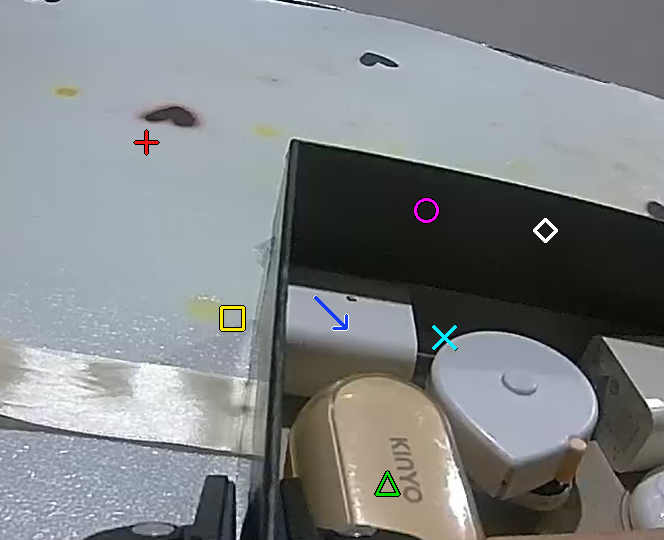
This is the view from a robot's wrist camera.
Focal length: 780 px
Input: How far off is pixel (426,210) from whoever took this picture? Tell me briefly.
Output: It's 251 mm away.
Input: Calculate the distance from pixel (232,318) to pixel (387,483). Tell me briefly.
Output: About 116 mm.
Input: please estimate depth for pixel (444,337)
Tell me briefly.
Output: Estimated at 257 mm.
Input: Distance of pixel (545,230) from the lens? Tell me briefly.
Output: Around 256 mm.
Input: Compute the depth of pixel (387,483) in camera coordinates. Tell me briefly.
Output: It's 169 mm away.
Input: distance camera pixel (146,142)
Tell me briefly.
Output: 368 mm or so.
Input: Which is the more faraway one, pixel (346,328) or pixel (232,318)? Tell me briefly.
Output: The more distant is pixel (232,318).
